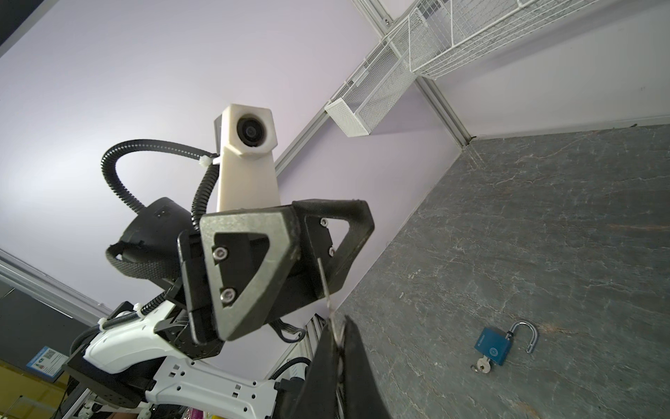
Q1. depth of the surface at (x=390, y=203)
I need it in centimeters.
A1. ~74.8 cm

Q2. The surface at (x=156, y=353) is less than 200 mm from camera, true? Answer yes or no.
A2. No

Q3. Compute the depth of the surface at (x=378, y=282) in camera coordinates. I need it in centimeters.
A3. ~64.3 cm

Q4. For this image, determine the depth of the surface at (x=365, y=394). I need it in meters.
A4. ~0.062 m

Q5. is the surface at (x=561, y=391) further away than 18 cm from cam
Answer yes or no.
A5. Yes

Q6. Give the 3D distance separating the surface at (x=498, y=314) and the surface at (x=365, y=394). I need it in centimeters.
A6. ~42.3 cm

